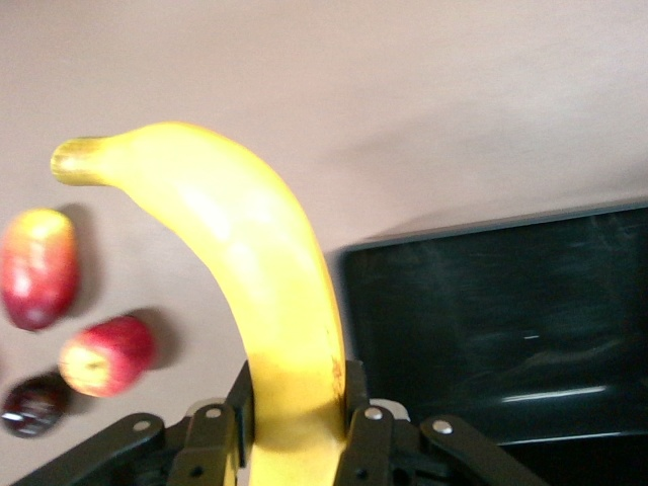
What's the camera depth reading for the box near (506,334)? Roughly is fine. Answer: 14 inches
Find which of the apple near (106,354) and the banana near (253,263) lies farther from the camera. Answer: the apple
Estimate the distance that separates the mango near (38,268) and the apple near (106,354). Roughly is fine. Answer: 4 inches
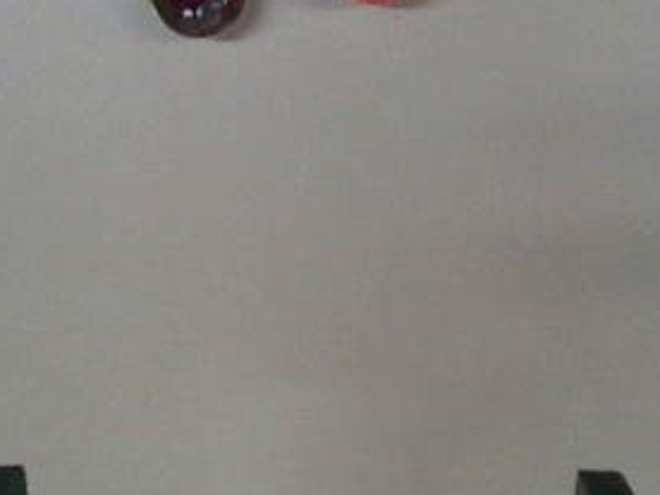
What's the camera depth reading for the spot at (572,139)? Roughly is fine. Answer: 24 inches
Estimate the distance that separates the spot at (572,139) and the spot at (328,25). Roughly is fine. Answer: 7 inches
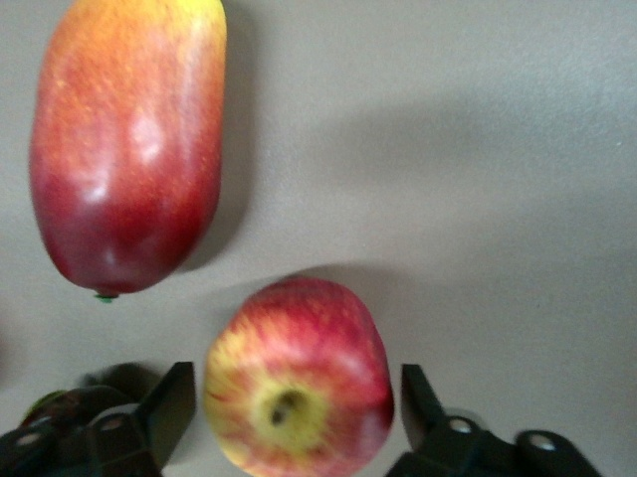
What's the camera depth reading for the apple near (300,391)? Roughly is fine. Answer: 5 inches
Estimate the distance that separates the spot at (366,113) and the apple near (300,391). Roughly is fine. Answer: 4 inches
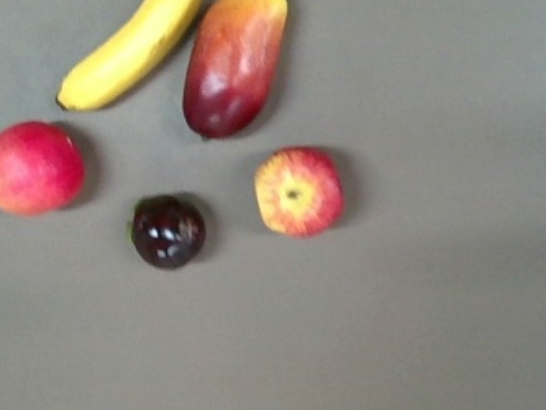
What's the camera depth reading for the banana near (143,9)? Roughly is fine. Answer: 19 inches
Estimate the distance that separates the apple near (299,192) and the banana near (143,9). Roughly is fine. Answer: 7 inches
